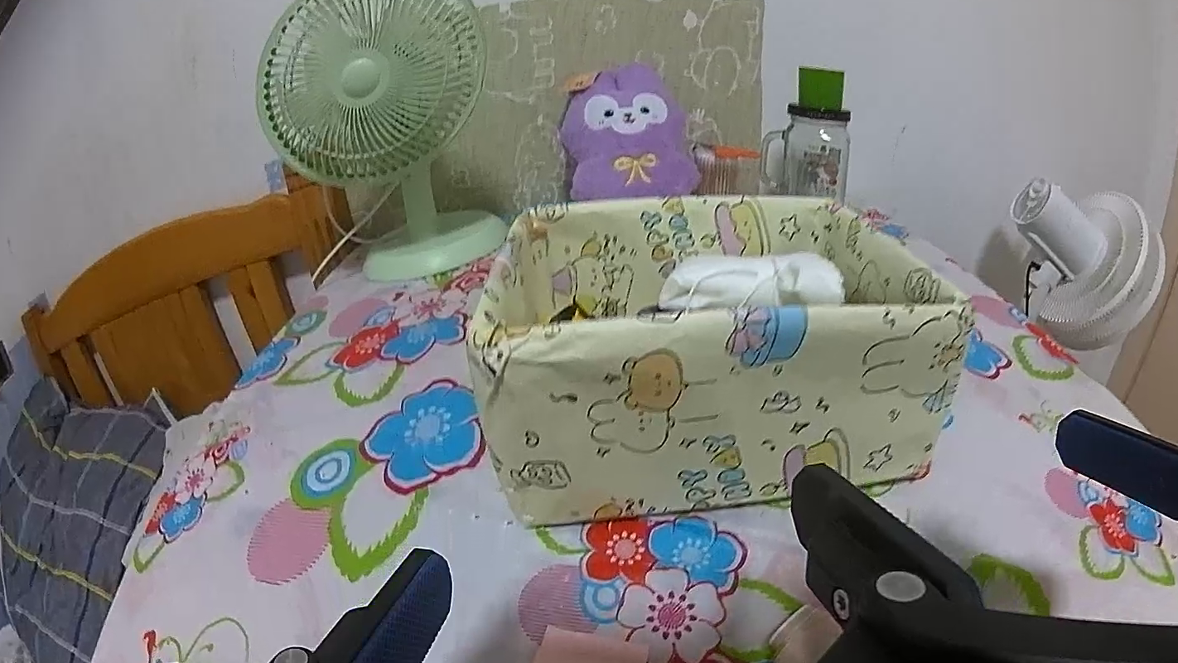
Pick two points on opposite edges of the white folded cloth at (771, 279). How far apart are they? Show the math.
Actual span ~ 8.4 cm
Edge pixels: (663, 284), (842, 277)
Apparent span = sqrt((842 - 663)**2 + (284 - 277)**2) = 179 px
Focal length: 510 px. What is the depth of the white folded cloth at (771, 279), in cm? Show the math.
Distance from the camera = focal length * actual span / apparent span = 510 * 8.4 / 179 = 23.9 cm
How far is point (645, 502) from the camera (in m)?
0.209
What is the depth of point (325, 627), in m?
0.171
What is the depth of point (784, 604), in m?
0.186
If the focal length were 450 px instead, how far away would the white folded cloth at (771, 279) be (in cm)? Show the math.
Distance from the camera = focal length * actual span / apparent span = 450 * 8.4 / 179 = 21.1 cm
